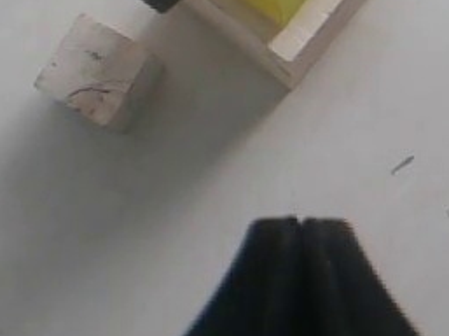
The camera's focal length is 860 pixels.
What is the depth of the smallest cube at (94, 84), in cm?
38.6
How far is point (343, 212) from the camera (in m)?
0.413
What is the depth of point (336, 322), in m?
0.088
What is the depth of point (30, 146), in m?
0.419
